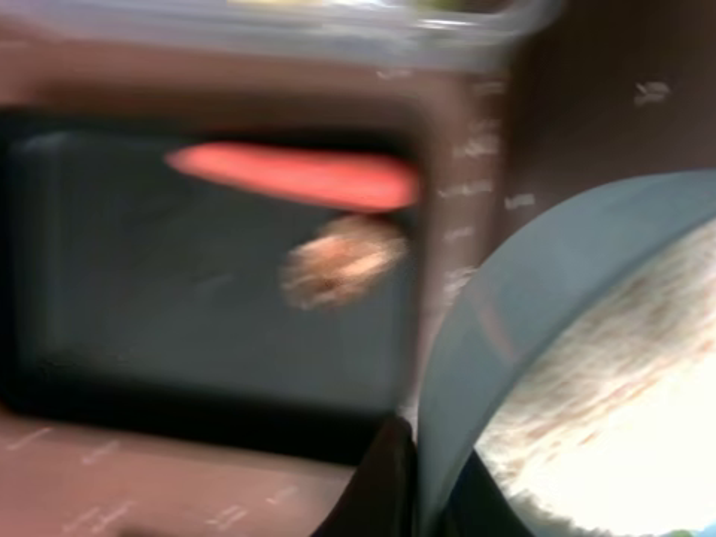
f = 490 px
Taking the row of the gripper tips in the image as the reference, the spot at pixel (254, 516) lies below it.
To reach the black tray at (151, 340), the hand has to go left.
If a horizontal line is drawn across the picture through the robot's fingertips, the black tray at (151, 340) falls above it.
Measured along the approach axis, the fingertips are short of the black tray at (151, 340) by 19.1 centimeters.
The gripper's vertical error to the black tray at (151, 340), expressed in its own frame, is 10.9 centimeters down.
